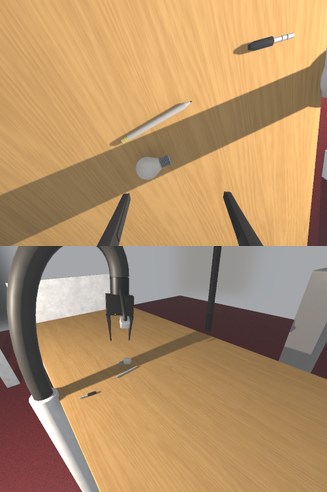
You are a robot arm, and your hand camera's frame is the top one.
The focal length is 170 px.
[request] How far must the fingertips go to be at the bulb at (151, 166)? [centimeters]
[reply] 13.9 centimeters.
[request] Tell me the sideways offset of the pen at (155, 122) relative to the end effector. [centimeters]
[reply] 2.7 centimeters left.
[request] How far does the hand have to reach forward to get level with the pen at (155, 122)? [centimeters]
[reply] 14.2 centimeters.
